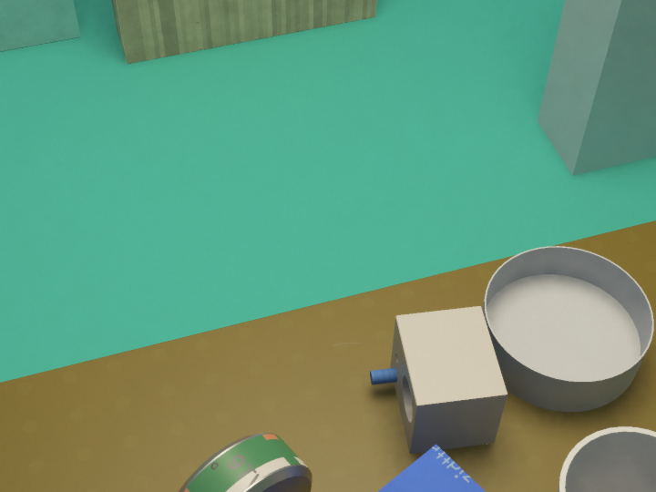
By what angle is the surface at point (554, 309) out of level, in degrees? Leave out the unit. 0
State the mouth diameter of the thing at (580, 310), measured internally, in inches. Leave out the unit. 4.4
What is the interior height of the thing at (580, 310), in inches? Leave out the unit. 1.2
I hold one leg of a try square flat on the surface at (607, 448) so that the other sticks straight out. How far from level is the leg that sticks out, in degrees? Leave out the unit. 7
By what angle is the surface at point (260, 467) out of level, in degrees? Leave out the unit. 15
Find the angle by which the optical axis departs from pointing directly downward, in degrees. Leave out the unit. 40
